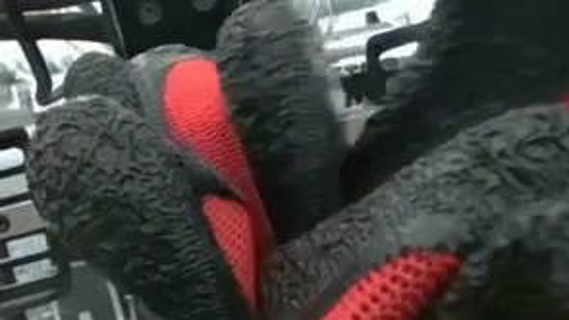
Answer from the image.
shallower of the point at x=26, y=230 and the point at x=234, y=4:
the point at x=26, y=230
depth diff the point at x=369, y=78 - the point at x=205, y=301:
13.1 centimeters
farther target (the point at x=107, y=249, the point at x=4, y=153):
the point at x=4, y=153
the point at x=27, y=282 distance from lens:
19.2 centimeters
